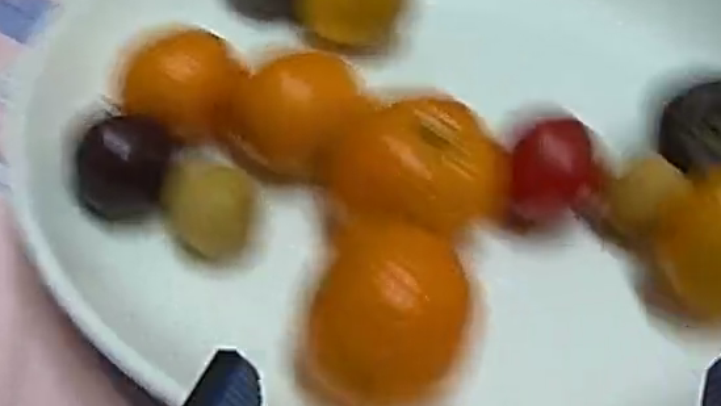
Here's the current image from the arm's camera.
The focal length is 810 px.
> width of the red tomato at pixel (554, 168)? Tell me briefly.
2.4 cm, roughly.
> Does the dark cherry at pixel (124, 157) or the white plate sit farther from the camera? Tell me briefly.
The white plate is further away.
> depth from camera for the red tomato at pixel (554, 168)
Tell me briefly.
Around 21.3 cm.
